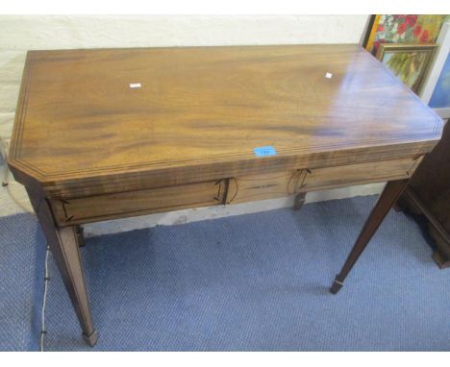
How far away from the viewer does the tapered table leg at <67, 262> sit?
It's roughly 1.77 meters from the lens.
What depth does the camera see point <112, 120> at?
Looks like 1.70 meters.
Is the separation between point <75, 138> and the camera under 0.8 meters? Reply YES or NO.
NO.
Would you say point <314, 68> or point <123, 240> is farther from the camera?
Point <123, 240>, by depth.
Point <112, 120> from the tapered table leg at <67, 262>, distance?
It comes to 0.45 meters.
